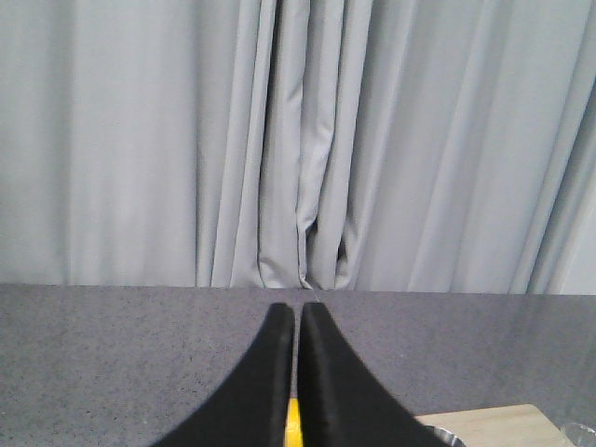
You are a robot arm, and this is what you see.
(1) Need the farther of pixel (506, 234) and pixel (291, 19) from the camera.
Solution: pixel (506, 234)
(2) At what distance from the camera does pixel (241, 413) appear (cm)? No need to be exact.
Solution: 7
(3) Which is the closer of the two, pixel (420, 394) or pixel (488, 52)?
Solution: pixel (420, 394)
